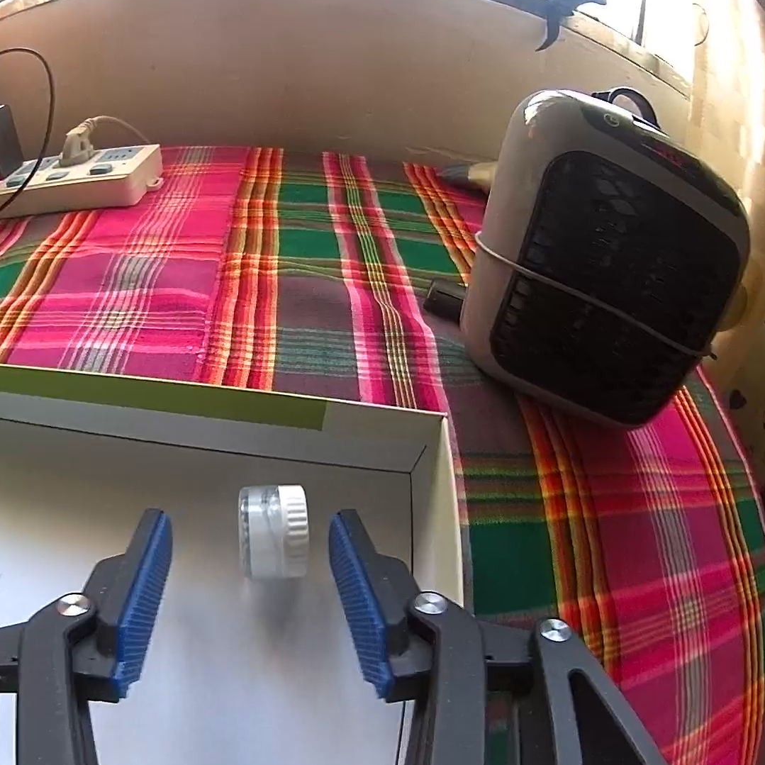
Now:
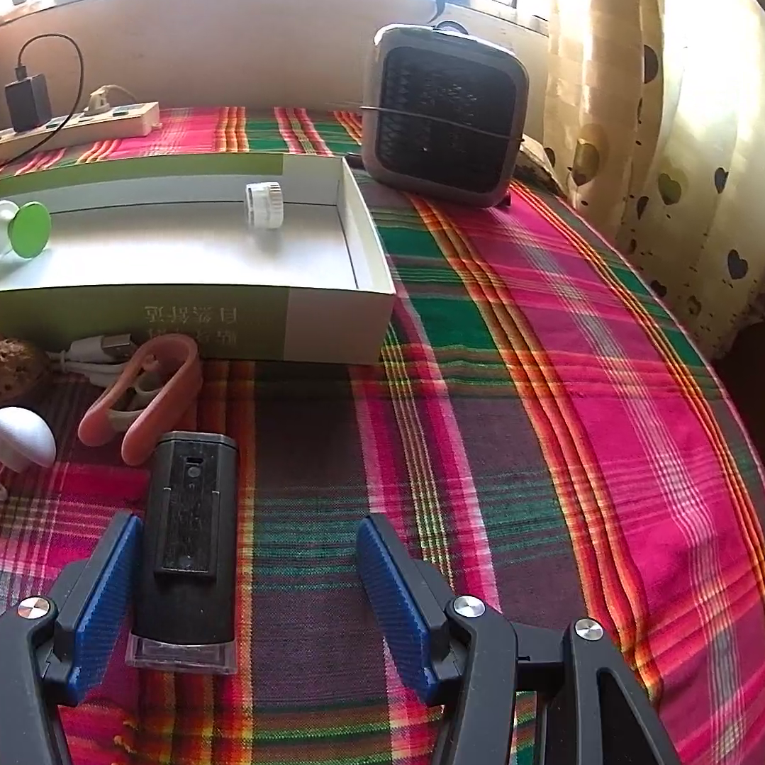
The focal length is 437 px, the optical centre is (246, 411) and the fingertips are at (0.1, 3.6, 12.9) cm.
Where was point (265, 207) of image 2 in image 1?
[273, 555]
